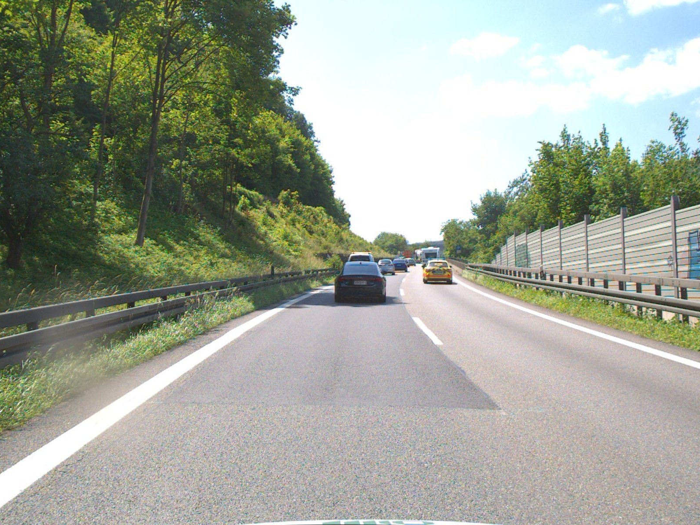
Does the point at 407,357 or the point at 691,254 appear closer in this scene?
the point at 407,357

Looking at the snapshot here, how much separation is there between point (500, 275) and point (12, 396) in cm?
3402

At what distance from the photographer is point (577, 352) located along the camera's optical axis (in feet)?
41.0

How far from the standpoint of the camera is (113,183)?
130ft

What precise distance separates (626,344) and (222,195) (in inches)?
1708

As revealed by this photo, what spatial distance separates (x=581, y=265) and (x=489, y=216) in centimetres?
4914

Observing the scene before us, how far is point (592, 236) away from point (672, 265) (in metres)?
7.26

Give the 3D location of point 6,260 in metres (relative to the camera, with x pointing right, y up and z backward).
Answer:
(-12.04, 0.08, -24.58)

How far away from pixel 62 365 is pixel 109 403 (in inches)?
48.9

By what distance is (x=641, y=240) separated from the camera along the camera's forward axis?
21.9 m

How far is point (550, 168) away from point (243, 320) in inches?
912

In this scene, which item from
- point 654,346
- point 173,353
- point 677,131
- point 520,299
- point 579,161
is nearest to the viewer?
point 173,353

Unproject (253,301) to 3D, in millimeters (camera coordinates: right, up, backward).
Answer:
(-2961, -1138, -21751)

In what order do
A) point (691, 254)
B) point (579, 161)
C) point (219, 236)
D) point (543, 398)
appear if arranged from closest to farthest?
point (543, 398) → point (691, 254) → point (579, 161) → point (219, 236)

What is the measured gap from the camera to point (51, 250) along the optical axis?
2734 centimetres

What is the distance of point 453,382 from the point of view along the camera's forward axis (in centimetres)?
913

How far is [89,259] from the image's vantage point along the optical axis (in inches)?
1104

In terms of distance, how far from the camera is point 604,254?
25434 millimetres

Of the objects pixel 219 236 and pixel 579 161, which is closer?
pixel 579 161

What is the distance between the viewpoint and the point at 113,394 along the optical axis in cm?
781

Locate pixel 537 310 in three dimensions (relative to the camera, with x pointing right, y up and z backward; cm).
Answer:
(602, -148, -2276)

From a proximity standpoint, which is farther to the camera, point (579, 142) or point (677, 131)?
point (579, 142)

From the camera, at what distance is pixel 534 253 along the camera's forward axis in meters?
37.3
